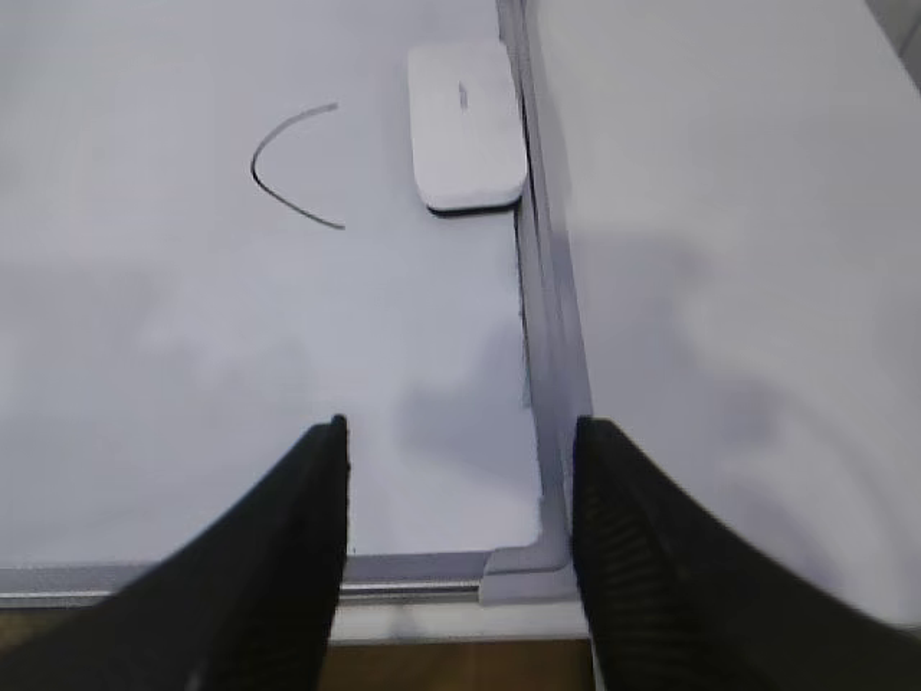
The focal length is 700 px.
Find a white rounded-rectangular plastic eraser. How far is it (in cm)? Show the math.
Position in the image: (465, 118)
Edge pixels: (412, 130), (519, 121)
Span in the image = sqrt((519 - 412)**2 + (130 - 121)**2) = 107 px
Physical span ~ 6.0 cm
Distance = focal length * physical span / span in the image = 700 * 6.0 / 107 = 39.3 cm
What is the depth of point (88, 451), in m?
0.33
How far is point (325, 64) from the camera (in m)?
0.47
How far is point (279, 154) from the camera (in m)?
0.43
